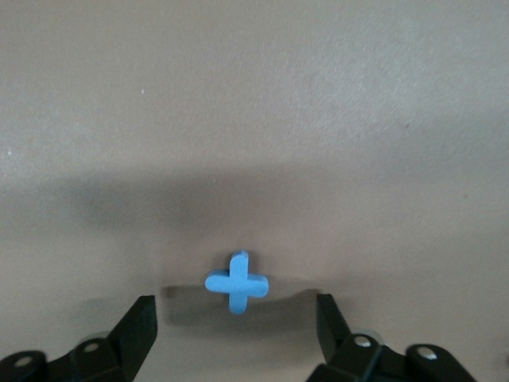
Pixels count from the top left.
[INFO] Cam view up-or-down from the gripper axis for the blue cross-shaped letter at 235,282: up
